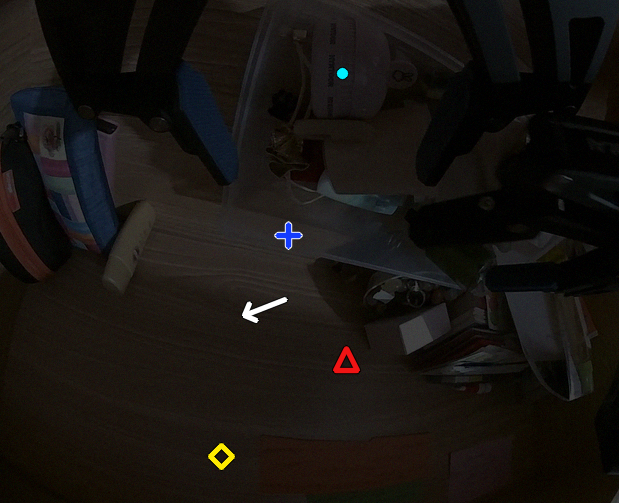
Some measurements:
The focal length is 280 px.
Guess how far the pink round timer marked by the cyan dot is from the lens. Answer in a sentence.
I'd say 108 mm.
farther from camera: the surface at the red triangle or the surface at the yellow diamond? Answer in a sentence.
The surface at the red triangle is farther.
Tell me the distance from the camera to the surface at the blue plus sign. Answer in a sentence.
It's about 205 mm away.
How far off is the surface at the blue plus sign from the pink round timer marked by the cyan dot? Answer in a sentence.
The distance is about 123 mm.
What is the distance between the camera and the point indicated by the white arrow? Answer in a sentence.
I'd say 292 mm.
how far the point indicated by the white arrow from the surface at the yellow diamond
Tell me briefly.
154 mm or so.
